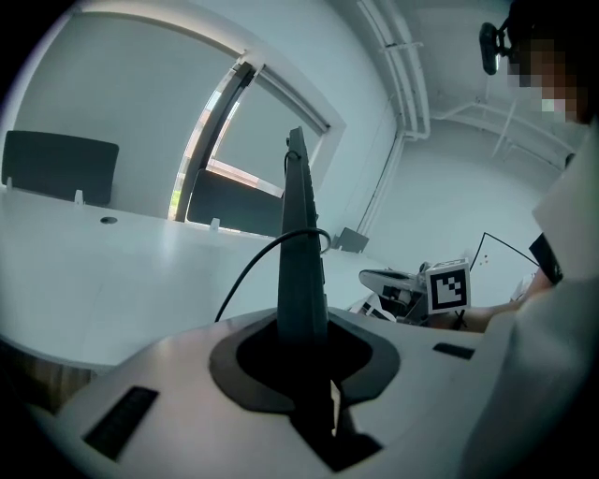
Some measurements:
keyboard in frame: True.
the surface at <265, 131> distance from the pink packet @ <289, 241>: Not found.
